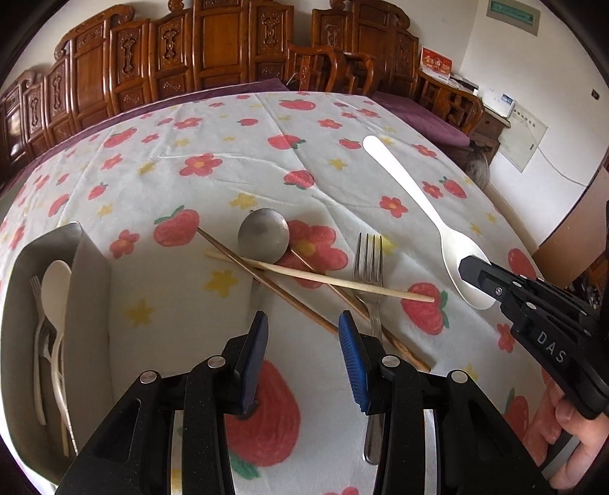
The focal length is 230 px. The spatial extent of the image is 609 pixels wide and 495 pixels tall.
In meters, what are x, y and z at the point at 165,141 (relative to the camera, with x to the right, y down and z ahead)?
(-0.224, -0.191, 0.296)

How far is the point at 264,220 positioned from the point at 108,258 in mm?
161

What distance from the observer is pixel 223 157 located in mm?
272

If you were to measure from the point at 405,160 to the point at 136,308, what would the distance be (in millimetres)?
395

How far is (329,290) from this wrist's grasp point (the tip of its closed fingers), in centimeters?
5.5

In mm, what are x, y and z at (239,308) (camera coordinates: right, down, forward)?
(-47, 36, 163)

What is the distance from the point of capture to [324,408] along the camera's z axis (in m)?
0.129

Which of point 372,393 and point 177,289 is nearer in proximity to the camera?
point 372,393

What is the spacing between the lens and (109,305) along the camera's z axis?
5.69 inches

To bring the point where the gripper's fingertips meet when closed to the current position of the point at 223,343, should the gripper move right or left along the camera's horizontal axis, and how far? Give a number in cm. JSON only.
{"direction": "left", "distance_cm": 5.5}

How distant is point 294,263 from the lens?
191 mm

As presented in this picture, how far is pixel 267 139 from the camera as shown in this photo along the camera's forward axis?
1.012ft

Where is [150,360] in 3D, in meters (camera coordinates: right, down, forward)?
(-0.110, 0.072, 0.130)

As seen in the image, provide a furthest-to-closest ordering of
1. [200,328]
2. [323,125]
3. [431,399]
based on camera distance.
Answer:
[323,125], [200,328], [431,399]

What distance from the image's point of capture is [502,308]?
10.5 centimetres

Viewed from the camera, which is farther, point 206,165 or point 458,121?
point 458,121

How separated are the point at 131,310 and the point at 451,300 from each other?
0.281 m

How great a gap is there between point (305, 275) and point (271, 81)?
3.627 feet

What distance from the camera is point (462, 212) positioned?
0.887 feet

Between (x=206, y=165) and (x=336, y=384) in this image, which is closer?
(x=336, y=384)

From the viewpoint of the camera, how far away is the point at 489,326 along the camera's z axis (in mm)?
173

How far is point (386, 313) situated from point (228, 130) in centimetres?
34.6

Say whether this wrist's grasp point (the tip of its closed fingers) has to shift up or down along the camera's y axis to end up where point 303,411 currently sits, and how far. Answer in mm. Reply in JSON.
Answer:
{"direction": "down", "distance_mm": 63}

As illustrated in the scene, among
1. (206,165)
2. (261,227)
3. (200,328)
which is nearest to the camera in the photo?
(200,328)

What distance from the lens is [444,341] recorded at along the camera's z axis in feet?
0.532

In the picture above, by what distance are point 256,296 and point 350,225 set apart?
114 millimetres

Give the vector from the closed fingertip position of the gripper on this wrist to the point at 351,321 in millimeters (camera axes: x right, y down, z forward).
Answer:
(23, -5, -22)
